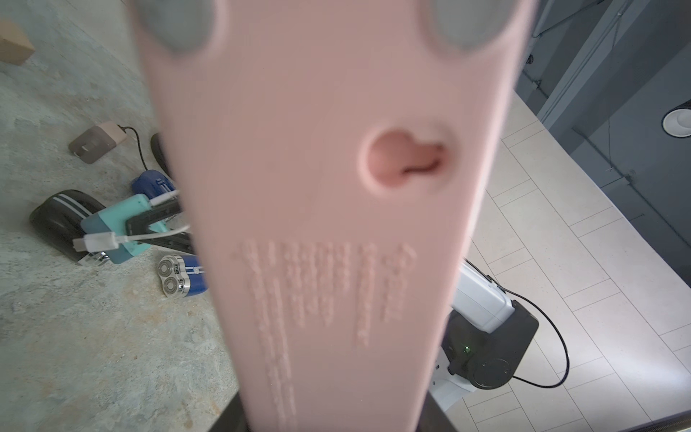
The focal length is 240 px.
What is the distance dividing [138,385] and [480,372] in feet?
1.332

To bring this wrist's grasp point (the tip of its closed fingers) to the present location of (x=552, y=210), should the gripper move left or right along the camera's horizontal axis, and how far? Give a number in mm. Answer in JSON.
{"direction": "right", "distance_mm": 673}

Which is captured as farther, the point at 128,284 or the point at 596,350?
the point at 596,350

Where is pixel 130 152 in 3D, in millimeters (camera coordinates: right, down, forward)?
(-289, -98, 342)

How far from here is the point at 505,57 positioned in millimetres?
34

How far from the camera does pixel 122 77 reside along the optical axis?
386 mm

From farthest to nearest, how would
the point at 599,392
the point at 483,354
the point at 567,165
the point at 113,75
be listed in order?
the point at 567,165 > the point at 599,392 > the point at 113,75 > the point at 483,354

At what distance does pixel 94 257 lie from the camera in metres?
0.246

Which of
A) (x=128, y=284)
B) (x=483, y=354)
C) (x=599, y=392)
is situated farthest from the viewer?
(x=599, y=392)

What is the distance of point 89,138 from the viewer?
0.277m

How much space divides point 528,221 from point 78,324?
39.39 inches

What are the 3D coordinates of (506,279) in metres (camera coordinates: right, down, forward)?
(0.523, 0.152, 0.737)

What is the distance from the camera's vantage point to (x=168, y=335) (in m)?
0.285

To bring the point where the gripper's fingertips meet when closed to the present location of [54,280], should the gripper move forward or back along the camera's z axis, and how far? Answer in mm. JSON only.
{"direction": "forward", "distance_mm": 116}

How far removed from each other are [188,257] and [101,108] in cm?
22.0

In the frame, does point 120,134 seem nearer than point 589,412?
Yes

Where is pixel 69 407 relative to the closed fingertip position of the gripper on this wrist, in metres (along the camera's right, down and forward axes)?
(-0.208, 0.082, 0.093)

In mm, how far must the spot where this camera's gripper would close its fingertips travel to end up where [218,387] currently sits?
307

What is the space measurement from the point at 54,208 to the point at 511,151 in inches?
42.35

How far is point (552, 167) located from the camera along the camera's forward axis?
775 mm

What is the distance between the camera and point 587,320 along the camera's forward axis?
26.09 inches

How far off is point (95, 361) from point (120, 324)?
36mm

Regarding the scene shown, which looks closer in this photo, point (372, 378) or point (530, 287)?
point (372, 378)

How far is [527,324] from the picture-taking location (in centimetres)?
31.6

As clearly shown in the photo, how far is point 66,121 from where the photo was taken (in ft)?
0.915

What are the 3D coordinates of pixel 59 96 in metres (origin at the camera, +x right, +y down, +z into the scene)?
(-0.323, -0.144, 0.284)

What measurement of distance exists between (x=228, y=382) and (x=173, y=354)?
0.302 feet
